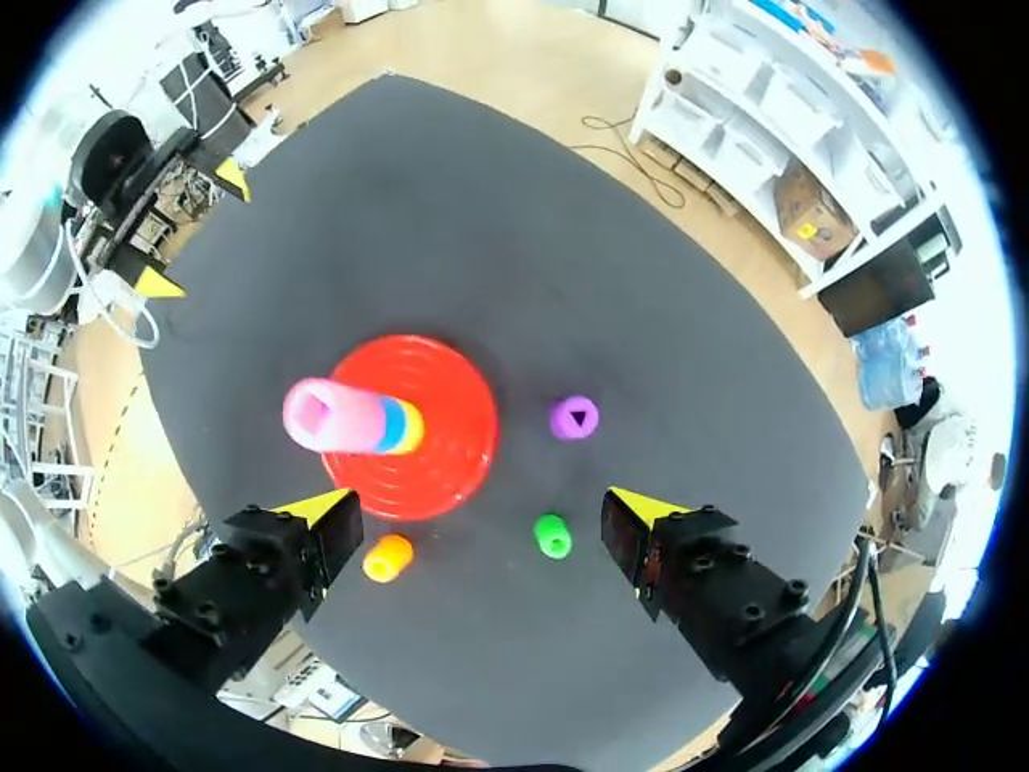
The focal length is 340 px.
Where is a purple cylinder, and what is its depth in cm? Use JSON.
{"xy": [573, 417], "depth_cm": 25.8}
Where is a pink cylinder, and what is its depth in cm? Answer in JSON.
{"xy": [330, 417], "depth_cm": 14.5}
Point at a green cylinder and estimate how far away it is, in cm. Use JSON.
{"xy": [552, 531], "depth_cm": 24.5}
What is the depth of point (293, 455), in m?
0.305
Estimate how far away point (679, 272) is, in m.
0.332
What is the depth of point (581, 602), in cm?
27.3
